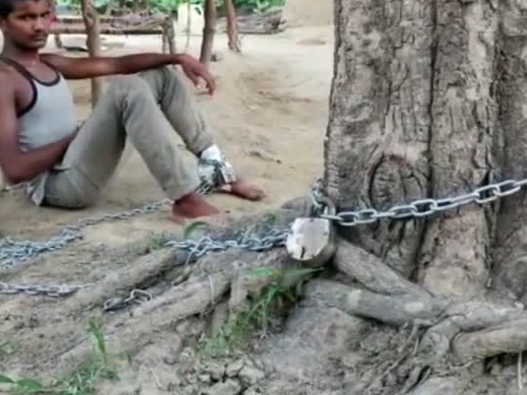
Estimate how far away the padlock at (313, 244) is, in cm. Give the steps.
Opposite edges: (284, 242), (335, 243)
Actual size ≈ 10.9 cm
Apparent size = √((335 − 284)² + (243 − 242)²) = 51 px
Focal length ≈ 1050 px
Distance from the camera = focal length × actual size ÷ apparent size = 1050 × 10.9 ÷ 51 = 224.4 cm
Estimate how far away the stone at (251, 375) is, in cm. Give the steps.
Opposite edges: (242, 368), (261, 379)
Actual size ≈ 4.7 cm
Apparent size = √((261 − 242)² + (379 − 368)²) = 22 px
Distance from the camera = focal length × actual size ÷ apparent size = 1050 × 4.7 ÷ 22 = 224.3 cm
